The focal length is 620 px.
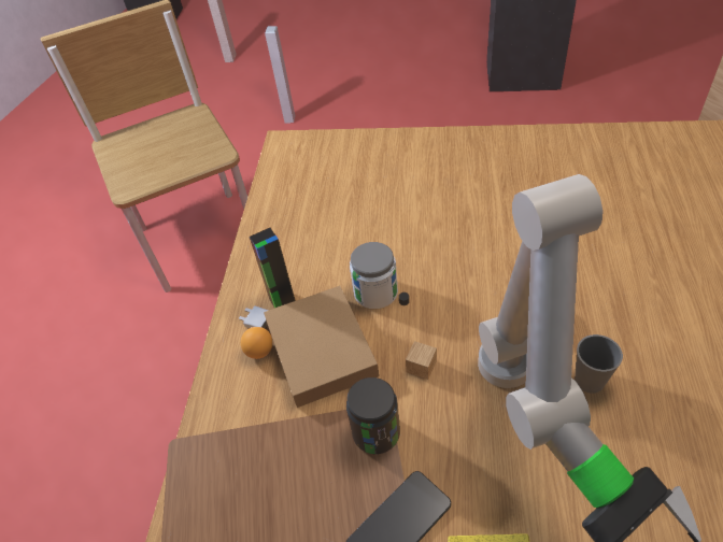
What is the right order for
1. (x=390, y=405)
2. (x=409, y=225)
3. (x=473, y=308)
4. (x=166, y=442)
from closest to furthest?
(x=390, y=405) → (x=473, y=308) → (x=409, y=225) → (x=166, y=442)

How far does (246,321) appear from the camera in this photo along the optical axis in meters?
1.185

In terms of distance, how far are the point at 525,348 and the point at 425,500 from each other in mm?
285

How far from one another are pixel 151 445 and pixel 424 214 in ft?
3.873

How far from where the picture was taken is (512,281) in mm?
861

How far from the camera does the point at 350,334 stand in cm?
111.0

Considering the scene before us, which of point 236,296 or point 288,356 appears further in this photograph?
point 236,296

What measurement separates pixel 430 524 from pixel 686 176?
95.8cm

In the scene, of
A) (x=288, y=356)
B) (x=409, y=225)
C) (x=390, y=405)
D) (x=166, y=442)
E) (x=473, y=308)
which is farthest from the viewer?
(x=166, y=442)

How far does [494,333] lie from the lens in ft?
3.223

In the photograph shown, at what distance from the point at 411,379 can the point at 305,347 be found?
0.645ft

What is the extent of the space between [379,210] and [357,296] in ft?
0.886

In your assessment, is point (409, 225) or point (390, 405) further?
point (409, 225)

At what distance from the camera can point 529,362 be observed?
2.506ft

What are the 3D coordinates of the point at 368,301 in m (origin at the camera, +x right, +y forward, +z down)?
(0.013, 1.175, 0.058)

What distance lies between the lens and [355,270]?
3.711 ft

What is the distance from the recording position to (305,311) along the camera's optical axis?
1154 millimetres

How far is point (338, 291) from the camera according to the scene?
1178 millimetres

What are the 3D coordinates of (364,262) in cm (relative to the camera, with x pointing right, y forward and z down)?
(0.5, 113.3, -1.5)

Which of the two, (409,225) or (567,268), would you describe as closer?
(567,268)

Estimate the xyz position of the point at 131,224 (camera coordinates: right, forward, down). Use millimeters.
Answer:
(-766, 2063, -156)

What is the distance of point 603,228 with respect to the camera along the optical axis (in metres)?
1.280

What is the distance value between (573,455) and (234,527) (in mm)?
523
